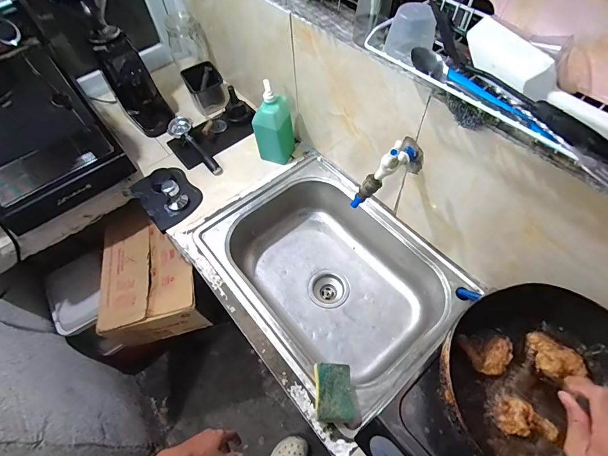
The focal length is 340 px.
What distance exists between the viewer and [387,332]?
0.86 metres

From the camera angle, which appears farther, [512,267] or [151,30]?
[151,30]

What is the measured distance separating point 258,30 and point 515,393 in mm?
984

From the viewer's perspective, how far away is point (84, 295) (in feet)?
3.82

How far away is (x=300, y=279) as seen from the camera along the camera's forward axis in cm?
96.8

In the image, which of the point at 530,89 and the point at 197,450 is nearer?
the point at 530,89

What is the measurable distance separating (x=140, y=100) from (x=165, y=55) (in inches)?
15.56

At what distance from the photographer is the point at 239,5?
0.91 meters

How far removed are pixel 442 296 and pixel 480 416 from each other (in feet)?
0.99

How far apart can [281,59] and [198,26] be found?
1.595ft

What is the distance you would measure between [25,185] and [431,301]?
45.24 inches

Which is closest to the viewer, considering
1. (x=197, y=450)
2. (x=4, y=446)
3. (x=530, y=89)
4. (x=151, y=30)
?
(x=530, y=89)

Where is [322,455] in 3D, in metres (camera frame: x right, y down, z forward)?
(0.071, 0.859, 1.267)

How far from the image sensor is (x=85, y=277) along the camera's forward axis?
1172 millimetres

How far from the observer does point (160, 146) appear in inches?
43.15

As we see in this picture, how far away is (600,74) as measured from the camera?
0.43m

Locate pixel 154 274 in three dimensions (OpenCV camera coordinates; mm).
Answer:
(-464, 144, 1044)

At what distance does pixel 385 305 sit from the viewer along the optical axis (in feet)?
2.96

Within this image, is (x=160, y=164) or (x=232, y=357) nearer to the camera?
(x=160, y=164)

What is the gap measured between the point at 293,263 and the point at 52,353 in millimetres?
824

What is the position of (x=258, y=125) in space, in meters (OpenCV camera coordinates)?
(-0.122, -0.278, 0.913)

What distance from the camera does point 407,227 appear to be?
847mm

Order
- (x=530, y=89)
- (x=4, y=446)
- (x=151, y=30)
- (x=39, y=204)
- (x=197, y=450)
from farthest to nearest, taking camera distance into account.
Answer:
(x=151, y=30) > (x=39, y=204) > (x=4, y=446) > (x=197, y=450) > (x=530, y=89)
